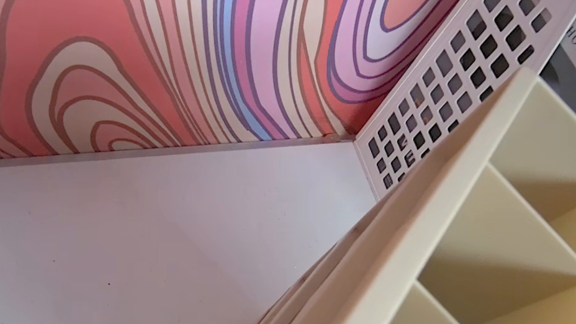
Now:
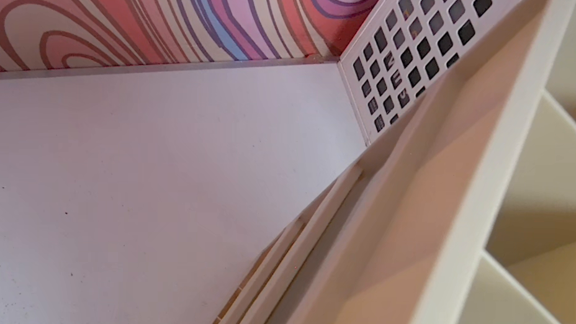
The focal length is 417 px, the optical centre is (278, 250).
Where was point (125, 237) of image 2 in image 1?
[162, 306]
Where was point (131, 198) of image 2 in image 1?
[168, 269]
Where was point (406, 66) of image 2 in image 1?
[418, 147]
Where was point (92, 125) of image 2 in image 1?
[134, 202]
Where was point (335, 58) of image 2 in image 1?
[351, 137]
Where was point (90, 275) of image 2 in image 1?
out of view
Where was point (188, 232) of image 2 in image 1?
[219, 301]
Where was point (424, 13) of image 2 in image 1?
[435, 103]
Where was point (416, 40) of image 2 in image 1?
[428, 125]
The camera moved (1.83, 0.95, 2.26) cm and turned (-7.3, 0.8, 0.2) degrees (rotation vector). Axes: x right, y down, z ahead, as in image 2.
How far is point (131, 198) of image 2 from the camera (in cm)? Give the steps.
Same point in image 1: (168, 269)
Lens distortion: small
With the camera's turn undone = (168, 269) rotated by (7.3, -0.8, -0.2) degrees = (161, 216)
Parallax in x = 161 - 131 = 30 px
Pixels from centre = 161 - 278 = -117 px
Depth = (focal length * move right - pixels from centre * move ahead) / parallax = (417 * 1.83 - (-117) * 2.26) / 30 = (763.11 - (-264.42)) / 30 = 1027.53 / 30 = 34.3 cm
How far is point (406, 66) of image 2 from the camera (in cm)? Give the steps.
Same point in image 1: (418, 147)
Lens distortion: small, but non-square pixels can throw off triangulation
Depth: about 40.4 cm
